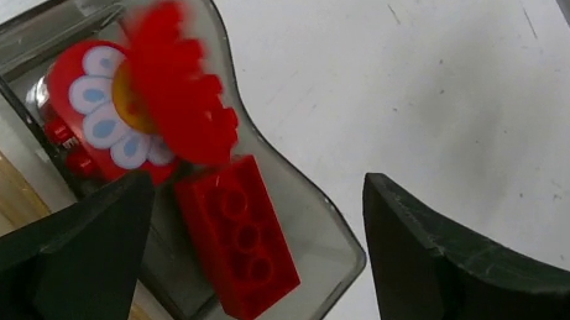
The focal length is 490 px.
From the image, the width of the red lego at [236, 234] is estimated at 3.7 centimeters.
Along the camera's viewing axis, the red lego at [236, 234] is 20.0 centimeters out.
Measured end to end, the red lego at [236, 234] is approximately 6.4 centimeters.
